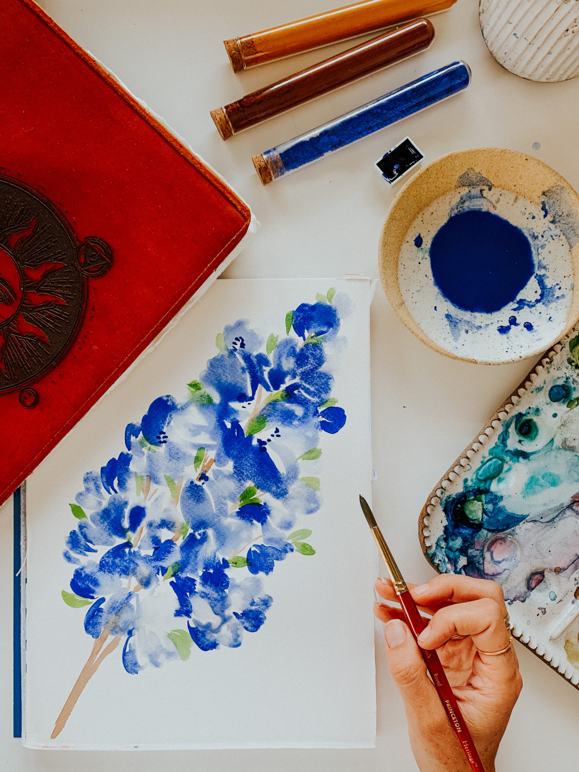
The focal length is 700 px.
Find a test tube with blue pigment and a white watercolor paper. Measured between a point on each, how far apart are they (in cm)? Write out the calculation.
Test tube with blue pigment: pixel (362, 121), depth ≈ 35.9 cm
White watercolor paper: pixel (212, 537), depth ≈ 36.7 cm
Gap across the image ≈ 22.8 cm
Depth gap = 36.7 - 35.9 = 0.8 cm
Distance = √(gap across the image² + depth gap²) = √(22.8² + 0.8²) = 22.8 cm
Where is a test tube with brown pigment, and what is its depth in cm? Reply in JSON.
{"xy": [323, 77], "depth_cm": 35.6}
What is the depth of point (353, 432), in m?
0.368
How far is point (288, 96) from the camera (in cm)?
35.8
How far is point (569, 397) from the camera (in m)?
0.363
